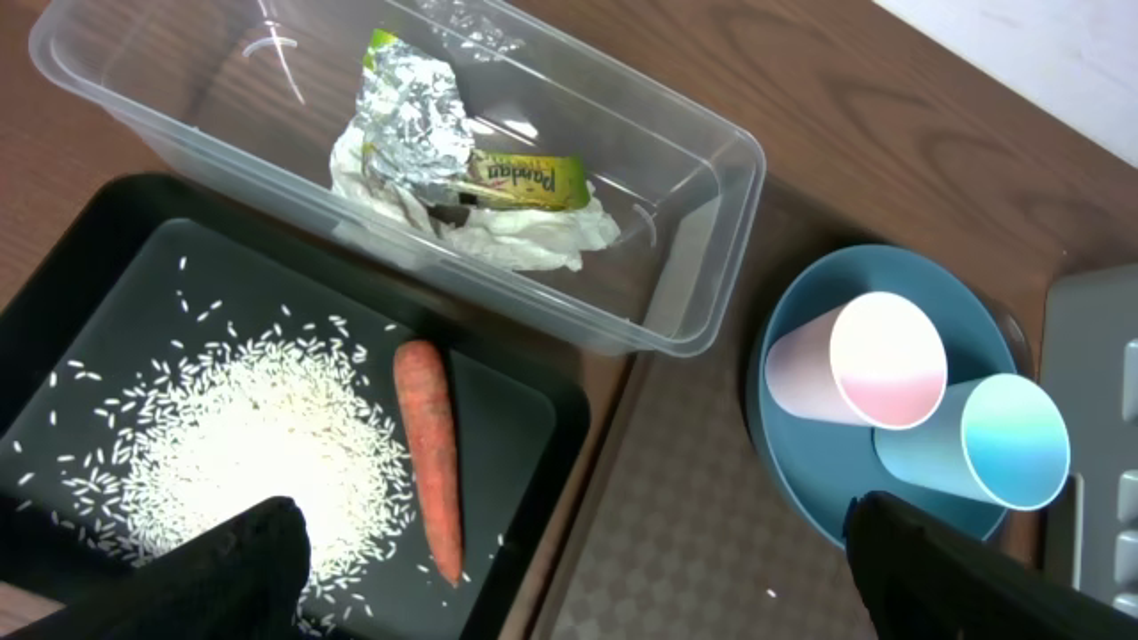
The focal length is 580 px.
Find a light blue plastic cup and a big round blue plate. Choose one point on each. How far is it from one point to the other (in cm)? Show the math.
Light blue plastic cup: pixel (985, 454), depth: about 35.9 cm
Big round blue plate: pixel (827, 470), depth: about 38.7 cm
Offset across the image: about 9.0 cm
Depth offset = 38.7 - 35.9 = 2.8 cm
Total distance = sqrt(offset across the image^2 + depth offset^2) = sqrt(9.0^2 + 2.8^2) = 9.4 cm
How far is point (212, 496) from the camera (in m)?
0.295
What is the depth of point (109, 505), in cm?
28.3
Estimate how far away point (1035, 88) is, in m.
0.506
